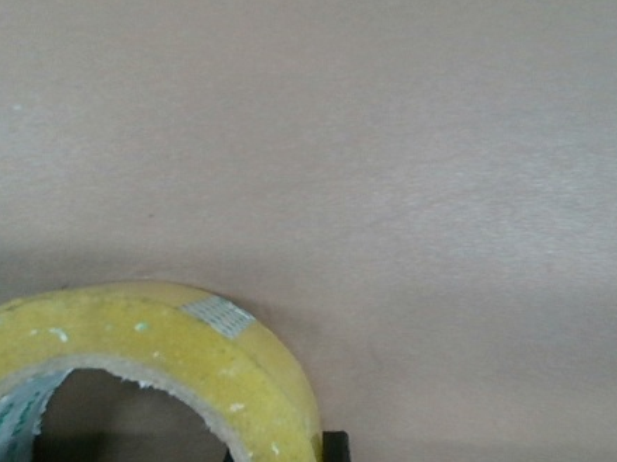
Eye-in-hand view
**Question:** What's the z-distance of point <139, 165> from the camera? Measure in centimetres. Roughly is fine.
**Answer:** around 16 centimetres

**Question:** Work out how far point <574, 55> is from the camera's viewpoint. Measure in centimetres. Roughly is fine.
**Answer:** around 17 centimetres

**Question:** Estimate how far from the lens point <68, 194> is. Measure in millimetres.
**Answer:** around 164 millimetres

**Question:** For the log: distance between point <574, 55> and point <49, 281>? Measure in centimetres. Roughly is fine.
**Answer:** around 18 centimetres

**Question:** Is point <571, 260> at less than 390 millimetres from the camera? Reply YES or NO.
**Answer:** YES

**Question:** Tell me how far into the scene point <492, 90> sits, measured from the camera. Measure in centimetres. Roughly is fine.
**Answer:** around 17 centimetres

